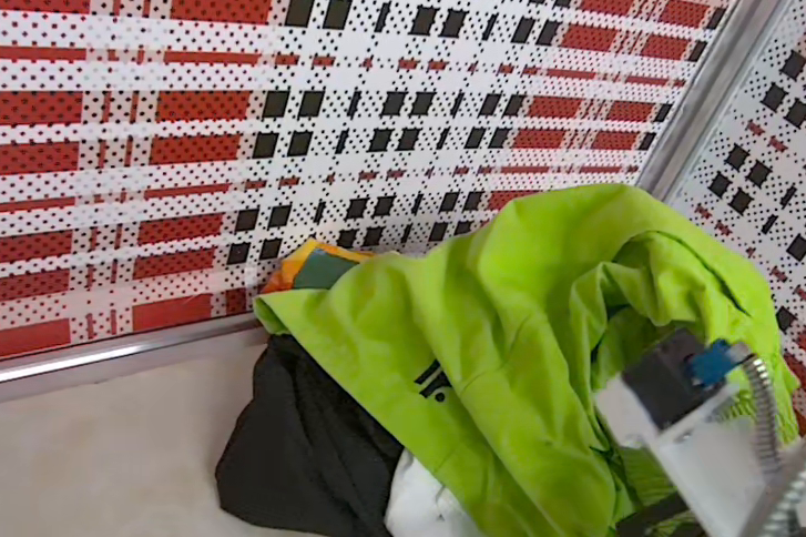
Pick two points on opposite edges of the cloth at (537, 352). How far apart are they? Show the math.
Physical size ≈ 22.0 cm
Edges: (427, 468), (673, 211)
Apparent size = √((673 - 427)² + (468 - 211)²) = 356 px
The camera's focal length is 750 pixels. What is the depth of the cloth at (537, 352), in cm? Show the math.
Depth = focal length · physical size / apparent size = 750 · 22.0 / 356 = 46.3 cm
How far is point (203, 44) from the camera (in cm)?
47.7
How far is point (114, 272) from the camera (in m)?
0.564
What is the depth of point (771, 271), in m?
0.809
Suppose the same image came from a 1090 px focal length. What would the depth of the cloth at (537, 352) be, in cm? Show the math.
Depth = focal length · physical size / apparent size = 1090 · 22.0 / 356 = 67.4 cm
